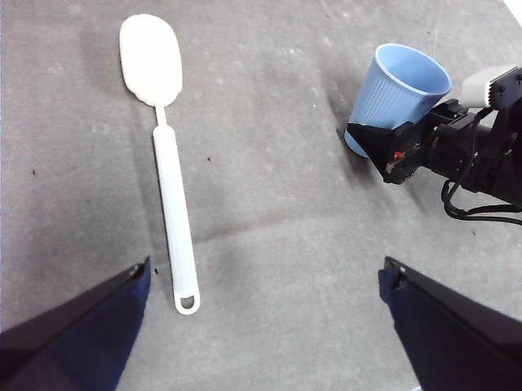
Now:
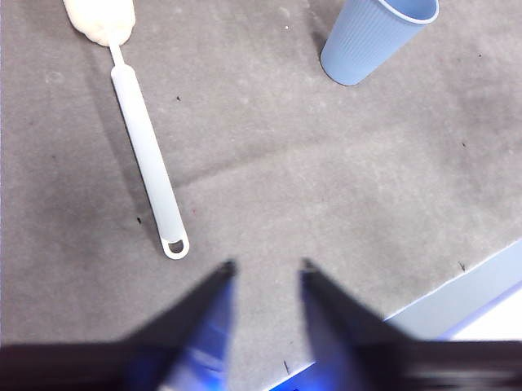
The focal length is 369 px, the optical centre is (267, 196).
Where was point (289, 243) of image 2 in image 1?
[296, 311]
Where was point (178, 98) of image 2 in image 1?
[209, 158]
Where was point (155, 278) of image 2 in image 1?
[162, 331]
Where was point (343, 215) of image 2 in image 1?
[351, 289]
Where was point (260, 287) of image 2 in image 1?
[263, 354]
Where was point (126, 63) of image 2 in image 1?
[167, 123]
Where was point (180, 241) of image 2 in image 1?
[192, 297]
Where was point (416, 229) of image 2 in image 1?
hidden
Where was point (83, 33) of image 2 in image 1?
[133, 93]
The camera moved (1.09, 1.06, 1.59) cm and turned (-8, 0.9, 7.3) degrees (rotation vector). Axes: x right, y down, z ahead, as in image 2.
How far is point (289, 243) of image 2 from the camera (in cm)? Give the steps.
Same point in image 1: (296, 311)
Lens distortion: small
Without the rotation = (296, 311) rotated by (8, -0.9, -7.3) degrees = (300, 252)
Parallax in x = 300 - 289 = 11 px
Pixels from centre = 300 - 267 = 33 px
Depth = (focal length * move right - pixels from centre * move ahead) / parallax = (369 * 1.09 - 33 * 1.59) / 11 = (402.21 - 52.47) / 11 = 349.74 / 11 = 31.8 cm
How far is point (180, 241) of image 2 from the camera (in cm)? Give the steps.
Same point in image 1: (192, 297)
Lens distortion: small
Without the rotation = (192, 297) rotated by (8, -0.9, -7.3) degrees = (198, 252)
Parallax in x = 198 - 180 = 18 px
Pixels from centre = 198 - 267 = -69 px
Depth = (focal length * move right - pixels from centre * move ahead) / parallax = (369 * 1.09 - (-69) * 1.59) / 18 = (402.21 - (-109.71)) / 18 = 511.92 / 18 = 28.4 cm
